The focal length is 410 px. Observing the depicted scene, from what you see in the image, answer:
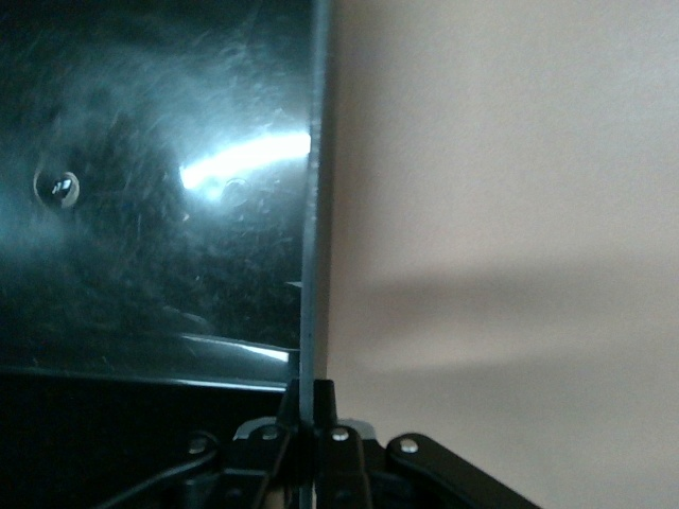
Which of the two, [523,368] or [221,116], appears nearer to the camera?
[221,116]

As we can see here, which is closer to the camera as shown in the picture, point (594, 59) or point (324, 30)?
point (324, 30)

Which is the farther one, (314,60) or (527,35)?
(527,35)

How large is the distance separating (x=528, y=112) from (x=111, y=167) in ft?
0.693

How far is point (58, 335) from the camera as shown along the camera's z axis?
22.0 cm

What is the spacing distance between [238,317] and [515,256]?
147 millimetres

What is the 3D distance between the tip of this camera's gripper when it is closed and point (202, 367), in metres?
0.082

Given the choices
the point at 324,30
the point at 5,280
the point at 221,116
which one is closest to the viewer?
the point at 324,30

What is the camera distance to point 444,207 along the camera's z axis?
0.214 m

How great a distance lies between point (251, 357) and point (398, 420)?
0.288 ft

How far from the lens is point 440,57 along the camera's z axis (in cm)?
20.8

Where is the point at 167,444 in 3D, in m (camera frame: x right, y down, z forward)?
(-0.082, 0.089, 0.192)

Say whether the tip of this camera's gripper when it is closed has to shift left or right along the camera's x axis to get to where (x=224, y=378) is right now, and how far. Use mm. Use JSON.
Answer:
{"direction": "left", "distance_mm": 51}

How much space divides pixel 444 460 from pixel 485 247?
132 mm

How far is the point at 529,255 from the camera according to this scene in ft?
0.696

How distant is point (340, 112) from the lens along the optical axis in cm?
21.5

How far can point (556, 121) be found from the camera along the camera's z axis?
20.5 centimetres

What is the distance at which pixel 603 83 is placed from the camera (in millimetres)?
201

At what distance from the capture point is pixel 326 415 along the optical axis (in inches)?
5.15

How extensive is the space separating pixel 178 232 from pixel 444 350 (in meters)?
0.152

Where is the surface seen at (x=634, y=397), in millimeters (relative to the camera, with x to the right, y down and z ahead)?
(153, 74, 213)

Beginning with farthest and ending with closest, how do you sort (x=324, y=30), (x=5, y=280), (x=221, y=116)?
(x=5, y=280) → (x=221, y=116) → (x=324, y=30)

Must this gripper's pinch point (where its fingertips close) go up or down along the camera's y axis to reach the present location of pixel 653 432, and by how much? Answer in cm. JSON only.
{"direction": "down", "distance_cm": 3.3}

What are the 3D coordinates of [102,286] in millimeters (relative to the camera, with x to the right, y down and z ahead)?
(-126, 16, 214)

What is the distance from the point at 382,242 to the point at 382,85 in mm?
81

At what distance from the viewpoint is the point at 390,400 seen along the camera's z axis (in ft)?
0.742

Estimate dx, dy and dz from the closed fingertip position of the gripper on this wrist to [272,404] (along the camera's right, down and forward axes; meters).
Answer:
(-0.025, 0.016, 0.045)
